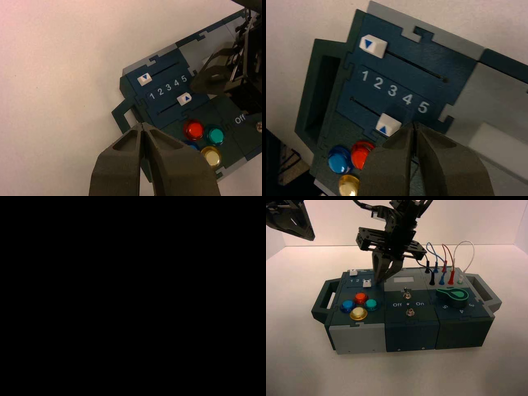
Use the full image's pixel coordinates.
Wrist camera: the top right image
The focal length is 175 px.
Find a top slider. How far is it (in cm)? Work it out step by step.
Position in the image: (373, 46)
Edges: (360, 40), (384, 50)
Apparent span = √((384 - 360)² + (50 - 40)²) = 26 px
Physical span ≈ 2.0 cm
Distance from the camera = focal length × physical span / apparent span = 175 × 2.0 / 26 = 13.5 cm
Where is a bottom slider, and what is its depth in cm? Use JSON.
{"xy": [388, 125], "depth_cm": 14.3}
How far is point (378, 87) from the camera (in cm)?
15.4
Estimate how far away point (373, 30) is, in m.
0.146
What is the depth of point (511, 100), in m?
0.120
